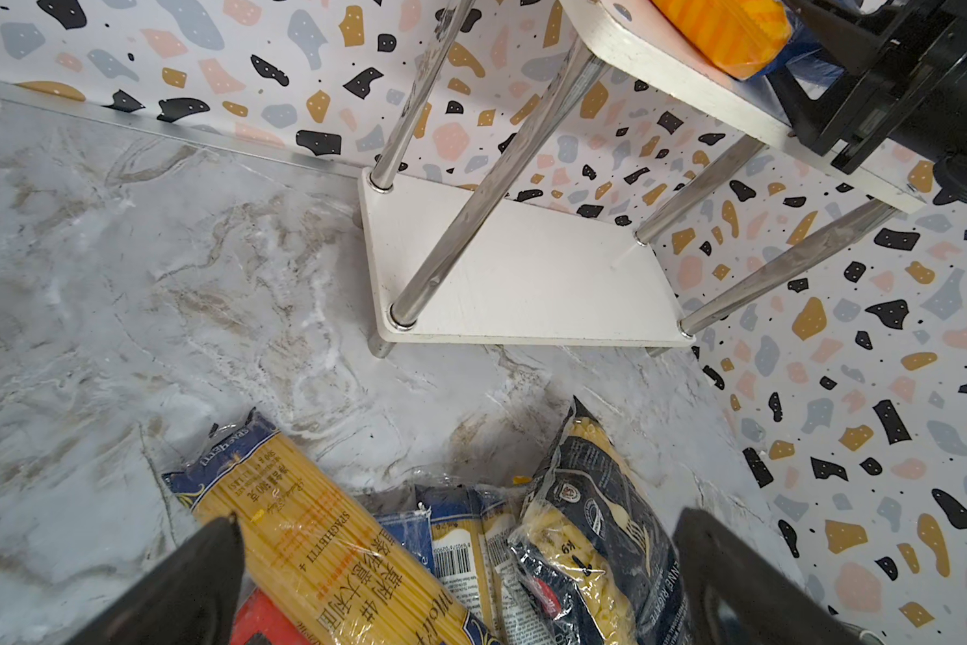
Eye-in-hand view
(1) gripper pushed 0.06 meters where it points... still short of the red pack? (yes/no)
Solution: yes
